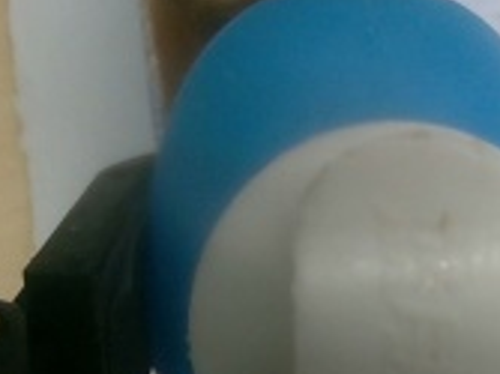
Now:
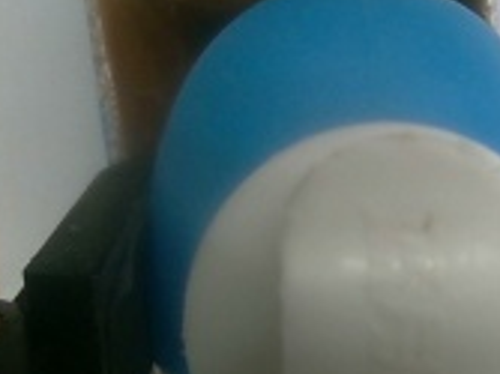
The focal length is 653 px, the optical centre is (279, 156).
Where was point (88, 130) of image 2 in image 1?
[115, 114]
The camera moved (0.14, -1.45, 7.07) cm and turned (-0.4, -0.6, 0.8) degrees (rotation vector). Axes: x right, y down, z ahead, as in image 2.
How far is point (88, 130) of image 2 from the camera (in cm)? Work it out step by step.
Same point in image 1: (115, 114)
Lens distortion: small
Corrected for the turn = (115, 114) rotated by (0.4, 0.6, -0.8) degrees = (122, 112)
Parallax in x = 122 - 88 = 34 px
Pixels from centre = 122 - 279 = -157 px
Depth = (focal length * move right - pixels from centre * move ahead) / parallax = (653 * 0.14 - (-157) * 7.07) / 34 = (91.42 - (-1109.99)) / 34 = 1201.41 / 34 = 35.3 cm
